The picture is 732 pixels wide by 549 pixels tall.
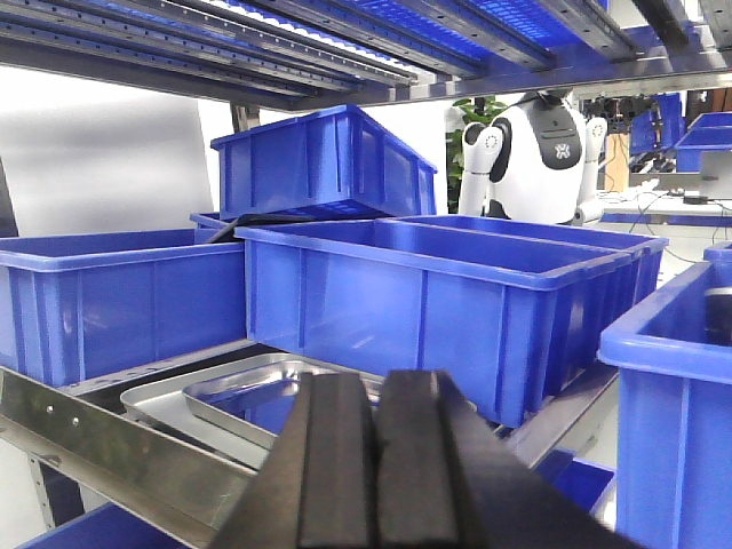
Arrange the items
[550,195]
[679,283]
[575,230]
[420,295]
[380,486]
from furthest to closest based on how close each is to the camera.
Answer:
[550,195], [575,230], [420,295], [679,283], [380,486]

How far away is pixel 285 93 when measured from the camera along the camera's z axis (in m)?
1.415

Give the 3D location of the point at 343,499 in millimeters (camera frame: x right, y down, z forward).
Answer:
(-3, 34, 80)

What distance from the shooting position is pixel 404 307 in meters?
0.672

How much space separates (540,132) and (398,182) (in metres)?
0.777

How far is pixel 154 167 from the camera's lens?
4.165 ft

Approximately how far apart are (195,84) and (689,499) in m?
1.225

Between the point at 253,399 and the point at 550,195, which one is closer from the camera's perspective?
the point at 253,399

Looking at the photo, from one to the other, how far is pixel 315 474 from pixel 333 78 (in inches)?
52.65

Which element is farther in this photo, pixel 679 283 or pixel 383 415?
pixel 679 283

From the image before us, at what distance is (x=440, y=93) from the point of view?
1299 mm

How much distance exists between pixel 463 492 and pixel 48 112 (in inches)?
48.35

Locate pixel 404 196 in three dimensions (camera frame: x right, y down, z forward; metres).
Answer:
(0.088, -0.136, 1.283)

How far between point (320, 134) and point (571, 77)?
517mm

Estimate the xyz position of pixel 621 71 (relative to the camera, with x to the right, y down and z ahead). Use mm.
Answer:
(490, -354, 1093)

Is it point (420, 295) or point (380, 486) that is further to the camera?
point (420, 295)

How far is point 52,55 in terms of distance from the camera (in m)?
1.014

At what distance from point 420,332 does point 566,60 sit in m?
0.761

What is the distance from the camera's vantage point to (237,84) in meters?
1.341

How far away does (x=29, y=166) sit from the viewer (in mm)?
1070

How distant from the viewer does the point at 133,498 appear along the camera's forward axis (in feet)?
1.858

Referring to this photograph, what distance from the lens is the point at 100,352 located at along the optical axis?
0.717 m

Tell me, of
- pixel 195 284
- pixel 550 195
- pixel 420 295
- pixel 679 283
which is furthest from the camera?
pixel 550 195
